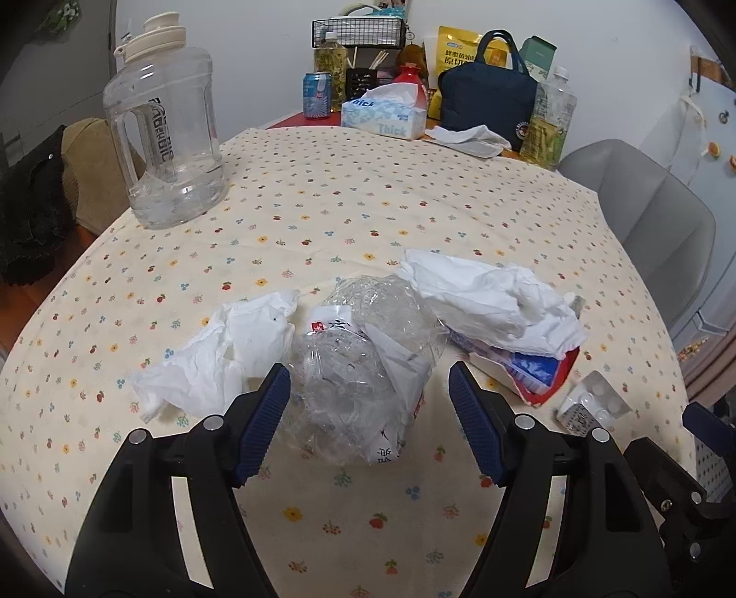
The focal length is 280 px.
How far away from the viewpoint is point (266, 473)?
10.5 cm

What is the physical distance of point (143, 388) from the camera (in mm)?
111

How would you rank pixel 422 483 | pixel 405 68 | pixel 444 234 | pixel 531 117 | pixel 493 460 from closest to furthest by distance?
1. pixel 493 460
2. pixel 422 483
3. pixel 444 234
4. pixel 531 117
5. pixel 405 68

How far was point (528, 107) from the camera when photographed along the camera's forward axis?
0.427m

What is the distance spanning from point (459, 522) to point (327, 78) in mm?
708

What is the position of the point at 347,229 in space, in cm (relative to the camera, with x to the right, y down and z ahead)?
(-1.6, -5.4, 23.4)

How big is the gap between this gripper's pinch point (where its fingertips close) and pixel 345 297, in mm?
35

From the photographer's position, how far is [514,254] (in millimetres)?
231

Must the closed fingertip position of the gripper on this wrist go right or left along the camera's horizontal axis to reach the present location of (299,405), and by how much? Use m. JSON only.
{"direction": "left", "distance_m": 0.028}

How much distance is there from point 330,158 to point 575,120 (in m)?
0.887

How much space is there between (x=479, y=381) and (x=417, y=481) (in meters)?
0.067

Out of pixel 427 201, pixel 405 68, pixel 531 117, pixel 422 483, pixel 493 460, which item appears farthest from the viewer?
pixel 405 68

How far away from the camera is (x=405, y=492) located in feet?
0.341

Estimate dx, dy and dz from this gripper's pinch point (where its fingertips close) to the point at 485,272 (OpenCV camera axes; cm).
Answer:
(6.4, -4.7, 1.4)

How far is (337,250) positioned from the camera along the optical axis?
0.214 metres

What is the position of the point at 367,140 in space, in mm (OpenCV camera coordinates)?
(0, -246, 408)

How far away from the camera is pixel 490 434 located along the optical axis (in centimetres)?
7.0

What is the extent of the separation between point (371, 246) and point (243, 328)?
0.126 meters

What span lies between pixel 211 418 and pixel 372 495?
7.8 cm

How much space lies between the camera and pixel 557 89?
0.331 metres

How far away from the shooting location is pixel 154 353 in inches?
5.45

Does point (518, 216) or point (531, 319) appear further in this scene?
point (518, 216)

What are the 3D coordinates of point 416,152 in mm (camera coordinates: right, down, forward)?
(76, -220, 394)

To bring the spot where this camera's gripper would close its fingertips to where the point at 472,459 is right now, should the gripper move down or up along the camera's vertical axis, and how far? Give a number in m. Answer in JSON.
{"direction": "down", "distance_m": 0.046}

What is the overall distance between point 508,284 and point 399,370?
74 mm

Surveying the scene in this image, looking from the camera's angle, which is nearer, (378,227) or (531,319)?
(531,319)

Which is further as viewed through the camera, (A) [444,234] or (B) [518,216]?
(B) [518,216]
